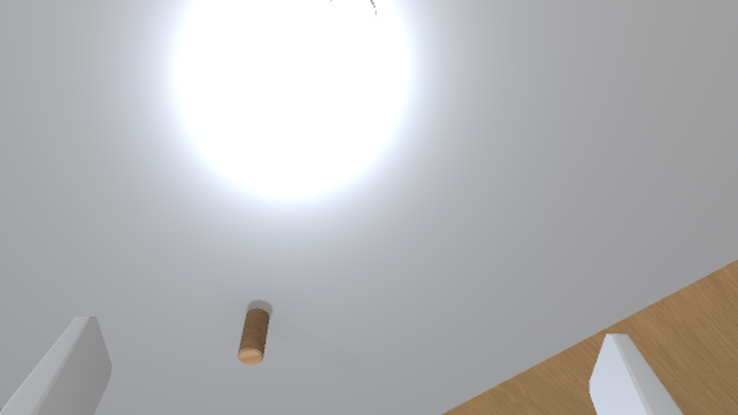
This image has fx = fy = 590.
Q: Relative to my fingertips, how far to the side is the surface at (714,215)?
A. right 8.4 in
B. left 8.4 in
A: A
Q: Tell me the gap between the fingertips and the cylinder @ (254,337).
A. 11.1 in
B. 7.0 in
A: A
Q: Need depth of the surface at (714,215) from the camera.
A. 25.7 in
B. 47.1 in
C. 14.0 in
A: C
